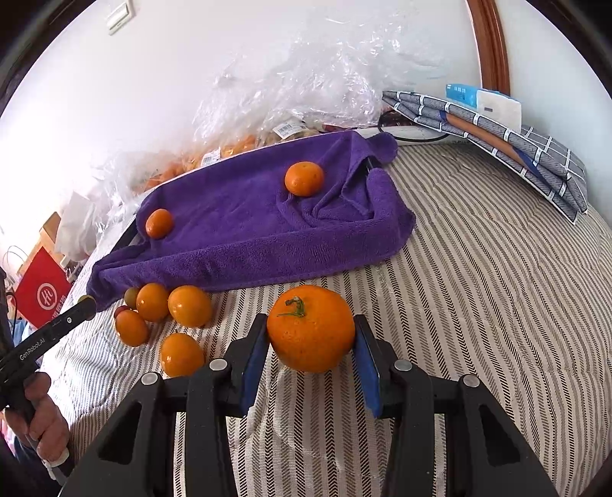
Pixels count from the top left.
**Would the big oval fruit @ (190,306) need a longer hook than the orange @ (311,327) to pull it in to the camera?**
yes

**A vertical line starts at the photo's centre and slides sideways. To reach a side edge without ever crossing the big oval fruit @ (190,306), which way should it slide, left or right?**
right

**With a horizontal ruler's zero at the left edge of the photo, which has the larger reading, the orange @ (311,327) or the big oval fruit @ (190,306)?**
the orange

